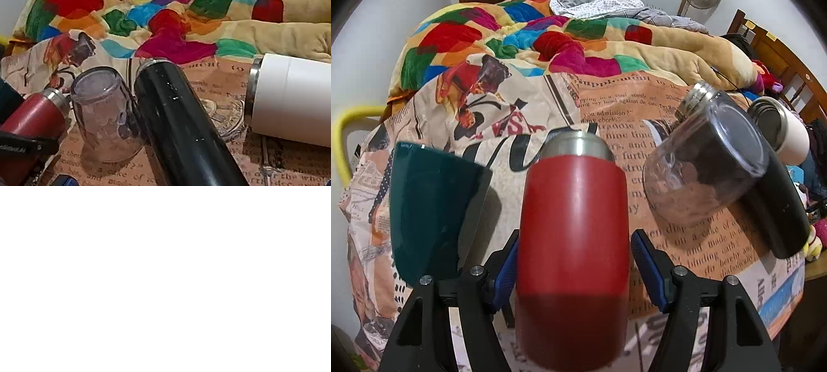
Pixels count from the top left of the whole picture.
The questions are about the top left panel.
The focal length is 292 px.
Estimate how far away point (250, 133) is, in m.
0.315
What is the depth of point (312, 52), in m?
0.551
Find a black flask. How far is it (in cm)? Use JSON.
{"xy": [189, 144], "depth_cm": 23.5}
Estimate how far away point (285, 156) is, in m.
0.286
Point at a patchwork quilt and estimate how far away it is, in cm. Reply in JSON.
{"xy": [161, 13], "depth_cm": 72.5}
